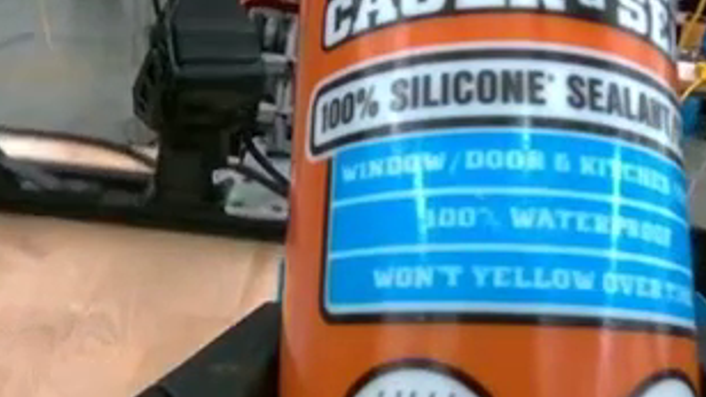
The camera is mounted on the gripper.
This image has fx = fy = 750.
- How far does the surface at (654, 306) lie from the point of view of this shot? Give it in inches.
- 2.8 in
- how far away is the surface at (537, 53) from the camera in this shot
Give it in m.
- 0.073 m
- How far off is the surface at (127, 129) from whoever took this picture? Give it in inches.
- 113.7 in
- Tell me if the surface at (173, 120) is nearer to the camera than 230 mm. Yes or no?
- no
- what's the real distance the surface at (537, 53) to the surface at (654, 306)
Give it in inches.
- 1.1 in
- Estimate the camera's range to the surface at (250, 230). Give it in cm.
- 57.7 cm
